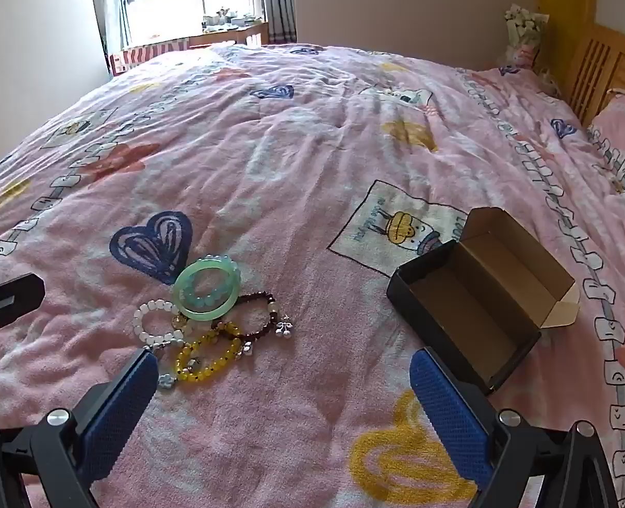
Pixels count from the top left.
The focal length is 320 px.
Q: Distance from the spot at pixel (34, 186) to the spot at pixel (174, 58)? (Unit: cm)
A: Around 98.8 cm.
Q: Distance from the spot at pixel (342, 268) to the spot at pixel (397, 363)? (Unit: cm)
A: Around 12.1 cm.
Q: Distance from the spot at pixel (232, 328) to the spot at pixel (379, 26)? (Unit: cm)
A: Around 192.4 cm.
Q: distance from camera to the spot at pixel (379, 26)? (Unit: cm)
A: Around 150.0 cm.
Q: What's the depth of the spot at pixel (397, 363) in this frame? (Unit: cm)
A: Around 27.9 cm.
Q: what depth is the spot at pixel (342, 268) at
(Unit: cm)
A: Around 35.0 cm.
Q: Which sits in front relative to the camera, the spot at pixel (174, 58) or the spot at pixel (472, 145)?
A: The spot at pixel (472, 145).
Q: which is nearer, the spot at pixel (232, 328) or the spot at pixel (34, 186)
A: The spot at pixel (232, 328).
